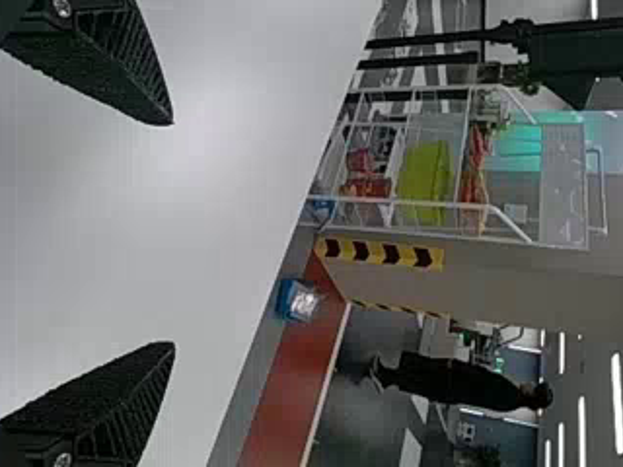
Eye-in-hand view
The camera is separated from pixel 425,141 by 244.8 cm.
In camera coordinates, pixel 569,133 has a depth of 196.0 cm.
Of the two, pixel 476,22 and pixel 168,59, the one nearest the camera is pixel 168,59.
